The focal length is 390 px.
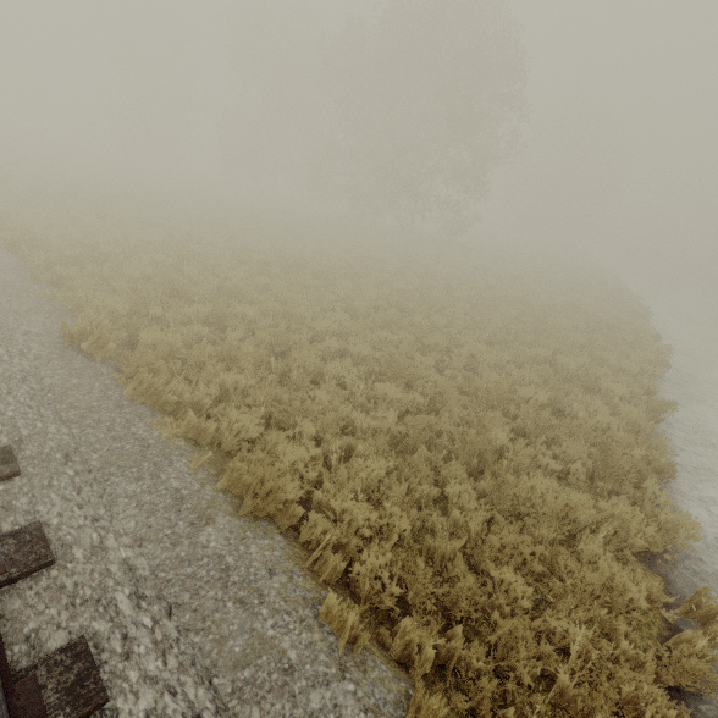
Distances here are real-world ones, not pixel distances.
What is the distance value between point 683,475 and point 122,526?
954cm

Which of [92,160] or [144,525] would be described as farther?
[92,160]

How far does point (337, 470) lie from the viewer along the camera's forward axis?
5611 mm

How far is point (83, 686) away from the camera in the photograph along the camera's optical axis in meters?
2.40

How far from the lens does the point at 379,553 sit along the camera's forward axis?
4.25m

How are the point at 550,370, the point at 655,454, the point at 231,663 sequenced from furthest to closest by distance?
the point at 550,370 > the point at 655,454 > the point at 231,663

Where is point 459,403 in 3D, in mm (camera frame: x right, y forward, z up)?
(1936, 7610, -867)

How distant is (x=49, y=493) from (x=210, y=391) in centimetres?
281

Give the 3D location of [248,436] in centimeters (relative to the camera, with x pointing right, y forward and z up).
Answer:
(-160, 558, -112)

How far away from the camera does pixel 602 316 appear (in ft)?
56.0

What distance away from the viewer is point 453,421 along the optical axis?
7.27 metres

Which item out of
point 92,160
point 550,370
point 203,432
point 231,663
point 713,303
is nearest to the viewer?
point 231,663

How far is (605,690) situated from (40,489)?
5.37 m

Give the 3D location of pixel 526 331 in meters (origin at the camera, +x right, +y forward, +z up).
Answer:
(5.80, 13.73, 0.94)

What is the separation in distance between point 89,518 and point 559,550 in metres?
5.18

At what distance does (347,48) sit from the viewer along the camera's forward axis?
30.7 m

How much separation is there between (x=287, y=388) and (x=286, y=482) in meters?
2.84

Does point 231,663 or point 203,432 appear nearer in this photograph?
point 231,663

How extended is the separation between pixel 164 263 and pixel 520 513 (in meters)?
11.1

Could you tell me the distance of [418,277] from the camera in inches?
694

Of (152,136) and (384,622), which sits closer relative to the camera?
(384,622)
